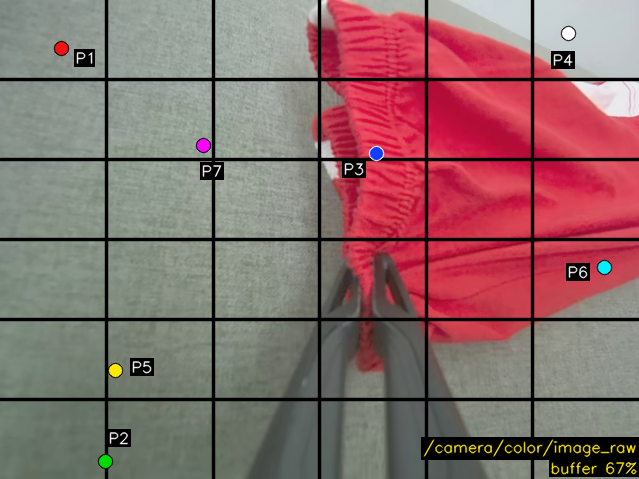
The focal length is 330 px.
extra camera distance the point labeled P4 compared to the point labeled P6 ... 13.0 inches.
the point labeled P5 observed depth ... 3.4 inches.
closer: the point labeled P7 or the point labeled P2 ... The point labeled P2.
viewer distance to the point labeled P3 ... 4.1 inches.
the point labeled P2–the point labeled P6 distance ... 8.0 inches.
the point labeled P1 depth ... 4.6 inches.
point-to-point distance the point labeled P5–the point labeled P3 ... 3.7 inches.
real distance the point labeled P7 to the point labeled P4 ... 25.8 inches.
